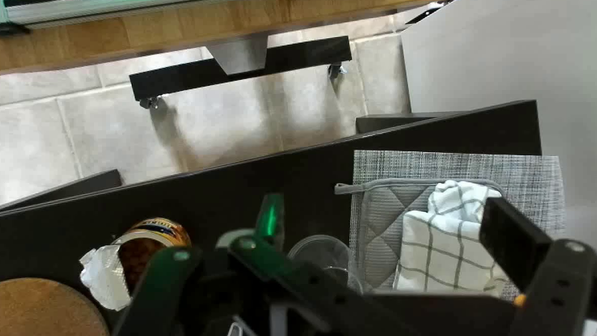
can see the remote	no
